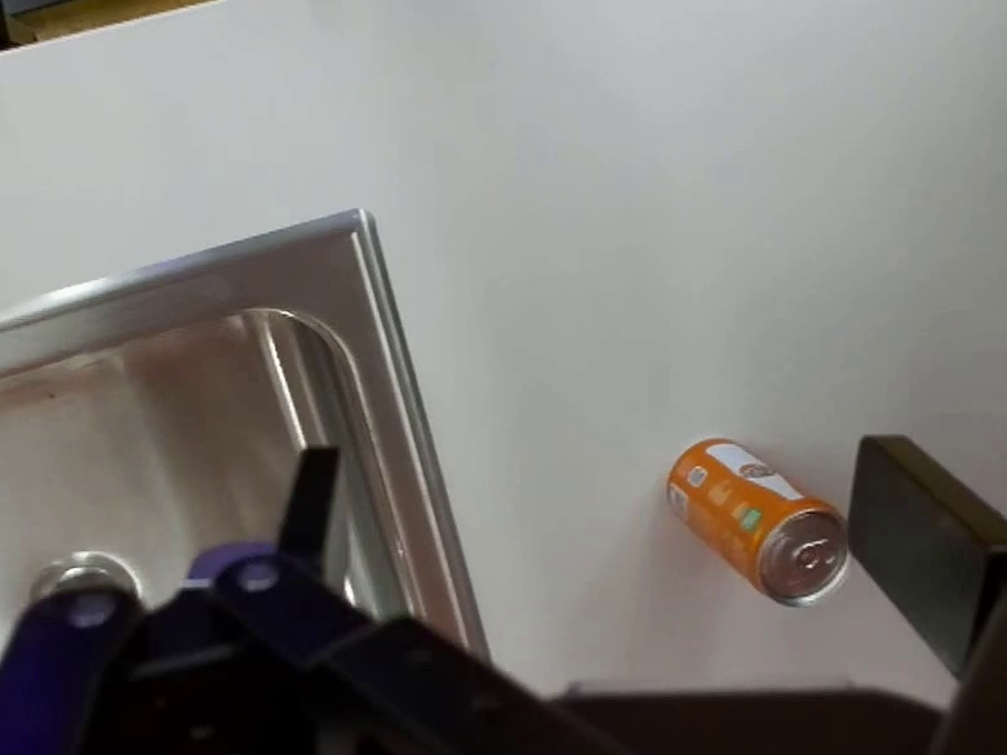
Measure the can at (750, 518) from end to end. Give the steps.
True size ≈ 10.8 cm
Endpoints: (672, 467), (841, 579)
Apparent size = √((841 − 672)² + (579 − 467)²) = 203 px
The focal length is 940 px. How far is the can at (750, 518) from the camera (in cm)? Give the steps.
Depth = focal length × true size / apparent size = 940 × 10.8 / 203 = 50.0 cm
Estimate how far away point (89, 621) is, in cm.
10.6
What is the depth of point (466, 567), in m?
0.56
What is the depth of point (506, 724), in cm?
8.2
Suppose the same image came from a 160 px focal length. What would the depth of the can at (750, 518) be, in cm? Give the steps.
Depth = focal length × true size / apparent size = 160 × 10.8 / 203 = 8.5 cm
